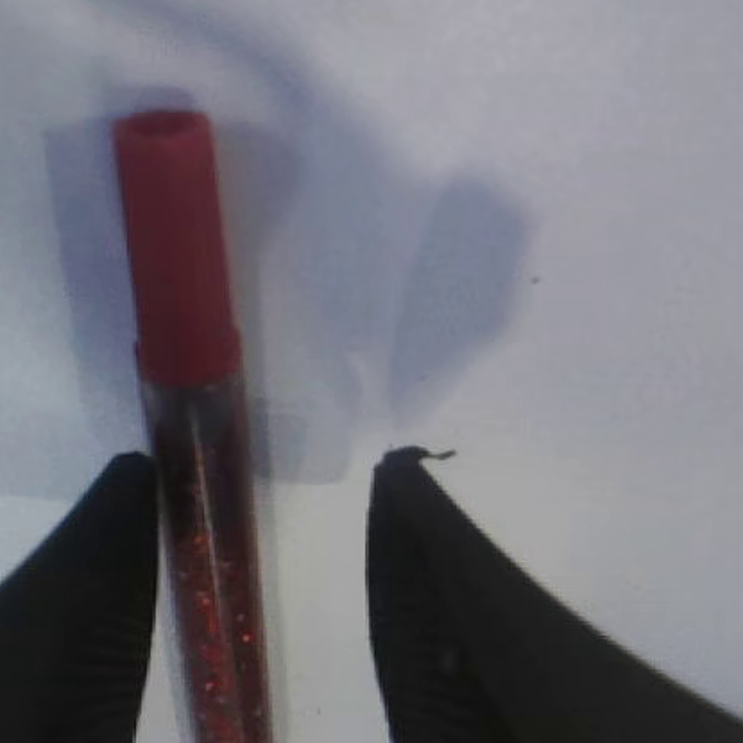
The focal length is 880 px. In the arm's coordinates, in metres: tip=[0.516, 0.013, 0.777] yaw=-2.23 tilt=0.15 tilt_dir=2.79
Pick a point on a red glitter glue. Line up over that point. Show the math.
Red glitter glue: pixel (187, 419)
Spot straight below the gripper: (264, 495)
Offset right in the picture ≈ -0.010 m
Offset up in the picture ≈ 0.016 m
Picture right, in the arm's axes = (cos(yaw), sin(yaw)) = (cos(-2.23), sin(-2.23)) = (-0.612, -0.790)
Picture up, in the arm's axes = (-sin(yaw), cos(yaw)) = (0.790, -0.612)
Move = offset right × picture right + offset up × picture up = -0.010 × (-0.612, -0.790) + 0.016 × (0.790, -0.612) = (0.019, -0.002) m
New position = tip + move = (0.516, 0.013) + (0.019, -0.002) = (0.535, 0.011) m
Length of the move = √(0.019² + (-0.002)²) = 0.019 m
Lined up before the move (within 0.02 m)? 0.019 < 0.02, so yes
